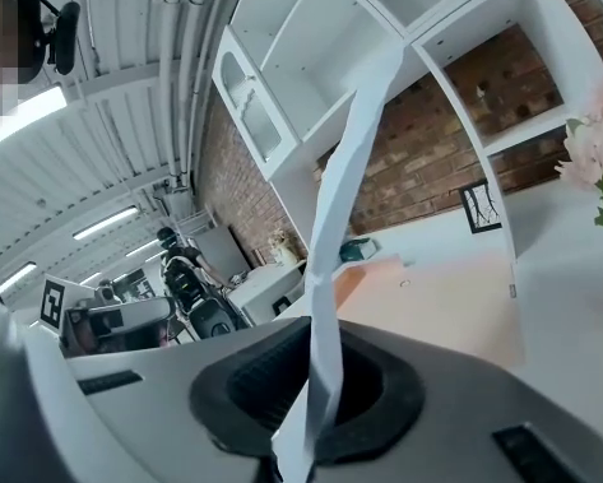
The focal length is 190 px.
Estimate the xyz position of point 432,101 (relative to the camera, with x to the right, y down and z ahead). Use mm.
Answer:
(424, -452, 450)

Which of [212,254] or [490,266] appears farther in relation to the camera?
[212,254]

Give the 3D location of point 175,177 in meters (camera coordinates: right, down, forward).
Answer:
(-1.967, -0.950, 2.614)

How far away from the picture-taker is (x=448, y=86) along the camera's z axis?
0.748 feet

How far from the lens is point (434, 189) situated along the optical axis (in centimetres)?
60.5

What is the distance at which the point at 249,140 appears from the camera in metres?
0.766

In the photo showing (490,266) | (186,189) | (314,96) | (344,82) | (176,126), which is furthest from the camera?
(186,189)

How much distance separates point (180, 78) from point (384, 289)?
2001mm

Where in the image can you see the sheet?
[338, 212]

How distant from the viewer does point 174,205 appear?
364.7 centimetres

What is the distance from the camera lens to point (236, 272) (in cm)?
268.5

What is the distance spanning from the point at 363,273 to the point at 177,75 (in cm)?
204.1

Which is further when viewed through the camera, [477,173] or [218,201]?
[218,201]

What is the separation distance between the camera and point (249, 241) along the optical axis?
8.084 ft

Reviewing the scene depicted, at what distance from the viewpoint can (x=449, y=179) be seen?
54.3cm

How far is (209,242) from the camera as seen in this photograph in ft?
8.557

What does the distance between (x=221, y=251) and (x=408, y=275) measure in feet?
8.481

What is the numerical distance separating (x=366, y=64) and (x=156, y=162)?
10.968 ft
